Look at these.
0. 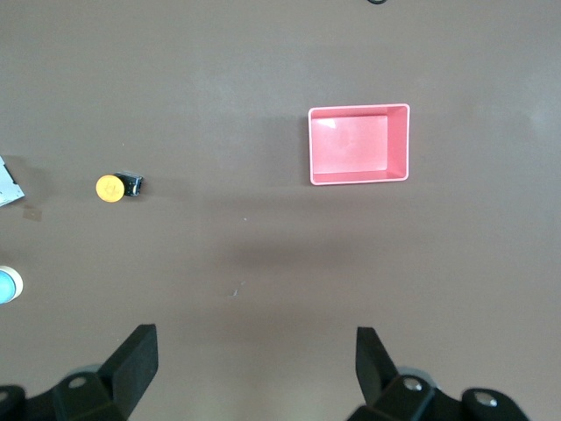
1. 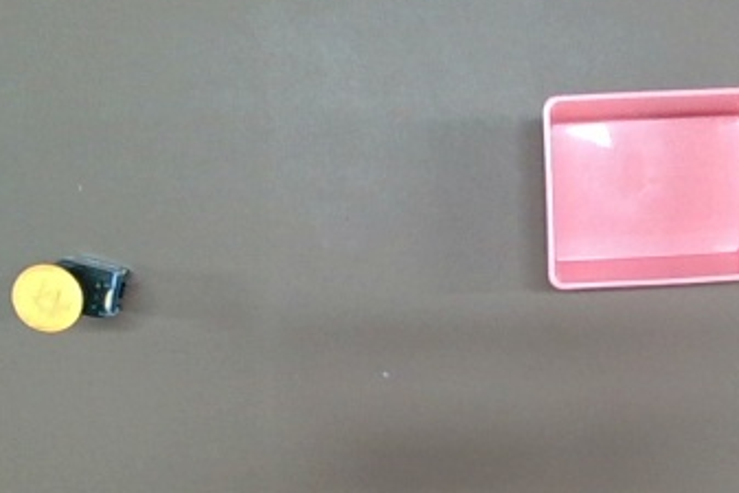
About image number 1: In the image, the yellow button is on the left.
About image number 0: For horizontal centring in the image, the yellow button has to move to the right.
